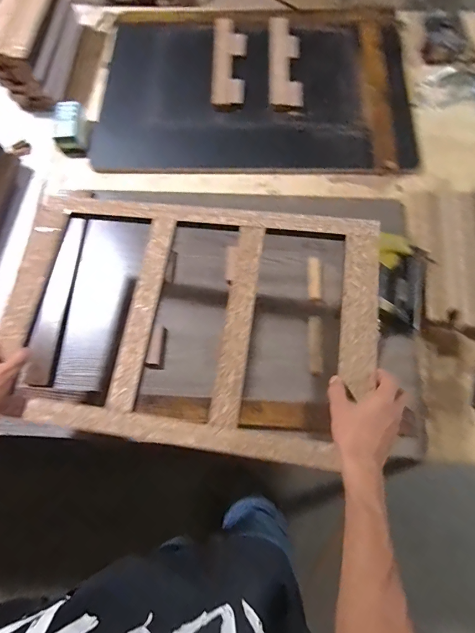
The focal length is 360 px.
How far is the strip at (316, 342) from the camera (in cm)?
71.6
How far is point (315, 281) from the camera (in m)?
0.752
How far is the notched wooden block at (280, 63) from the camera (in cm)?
95.4
